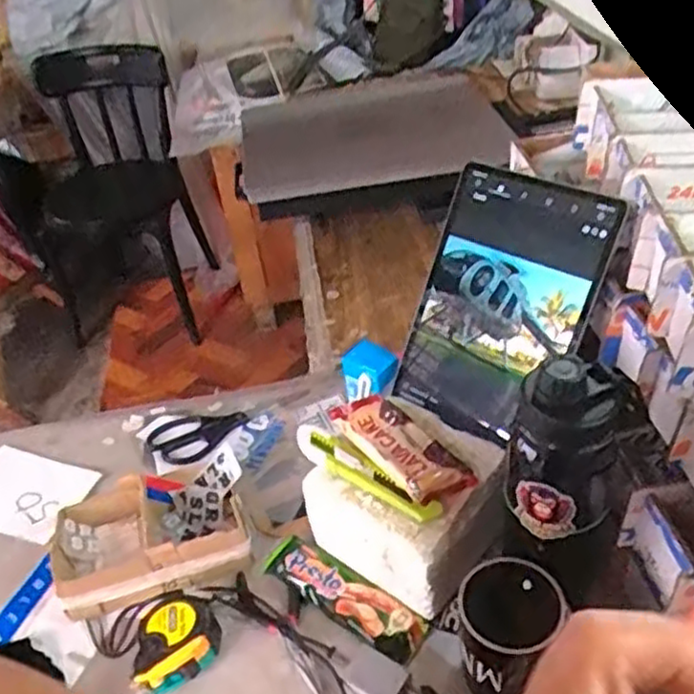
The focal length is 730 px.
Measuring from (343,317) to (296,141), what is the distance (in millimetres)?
429

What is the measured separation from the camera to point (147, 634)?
0.650m

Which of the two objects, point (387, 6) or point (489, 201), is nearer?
point (489, 201)

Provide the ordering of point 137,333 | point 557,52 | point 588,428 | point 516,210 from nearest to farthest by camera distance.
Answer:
1. point 588,428
2. point 516,210
3. point 557,52
4. point 137,333

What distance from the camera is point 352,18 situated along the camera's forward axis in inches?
91.38

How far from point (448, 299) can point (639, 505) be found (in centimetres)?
25.6

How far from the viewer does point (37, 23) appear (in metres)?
2.443

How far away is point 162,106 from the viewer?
7.596 feet

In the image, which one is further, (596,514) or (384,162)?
(384,162)

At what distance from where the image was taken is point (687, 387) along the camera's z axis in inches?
19.84

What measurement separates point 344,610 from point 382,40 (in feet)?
5.995

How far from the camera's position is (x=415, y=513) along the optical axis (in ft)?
2.010

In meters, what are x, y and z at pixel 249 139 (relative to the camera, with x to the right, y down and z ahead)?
(-0.174, -0.374, 1.317)

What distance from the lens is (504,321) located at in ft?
2.244

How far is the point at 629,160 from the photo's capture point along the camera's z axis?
64.7 centimetres

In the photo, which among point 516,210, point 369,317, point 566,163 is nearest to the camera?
point 516,210

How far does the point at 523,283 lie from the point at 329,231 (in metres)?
0.679

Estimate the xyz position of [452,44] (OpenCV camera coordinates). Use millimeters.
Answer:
(297, -851, 2060)

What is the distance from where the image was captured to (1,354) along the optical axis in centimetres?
255.2

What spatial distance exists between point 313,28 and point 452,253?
6.330 feet

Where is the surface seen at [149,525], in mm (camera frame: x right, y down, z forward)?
(-207, 187, 767)

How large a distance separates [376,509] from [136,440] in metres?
0.371

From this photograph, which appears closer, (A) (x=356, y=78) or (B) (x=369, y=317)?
(B) (x=369, y=317)
